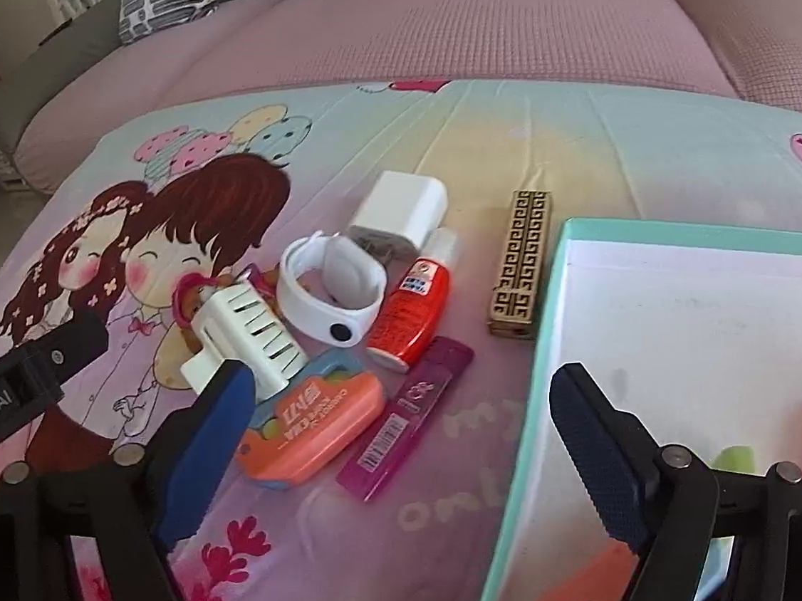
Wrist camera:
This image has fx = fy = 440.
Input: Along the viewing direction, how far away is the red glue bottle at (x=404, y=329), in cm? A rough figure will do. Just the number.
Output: 19
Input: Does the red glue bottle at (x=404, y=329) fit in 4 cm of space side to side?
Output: yes
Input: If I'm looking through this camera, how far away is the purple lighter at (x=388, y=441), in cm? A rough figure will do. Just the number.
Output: 17
